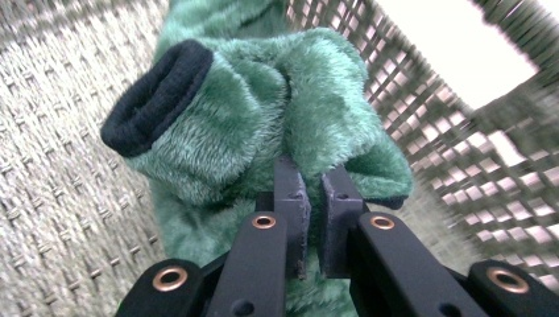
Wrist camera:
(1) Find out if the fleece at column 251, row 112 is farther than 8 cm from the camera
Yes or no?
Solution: yes
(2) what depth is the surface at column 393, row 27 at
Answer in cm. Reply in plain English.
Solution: Roughly 14.8 cm from the viewpoint.
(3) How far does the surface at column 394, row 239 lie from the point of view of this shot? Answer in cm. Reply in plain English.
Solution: Approximately 6.6 cm.
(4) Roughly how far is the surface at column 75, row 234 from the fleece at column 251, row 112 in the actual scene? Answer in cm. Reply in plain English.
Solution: Close to 12.4 cm.
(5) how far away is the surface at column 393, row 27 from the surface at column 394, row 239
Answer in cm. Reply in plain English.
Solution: That's roughly 12.5 cm.
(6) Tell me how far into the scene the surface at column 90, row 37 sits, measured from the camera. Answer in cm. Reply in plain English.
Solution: Looks like 19.2 cm.
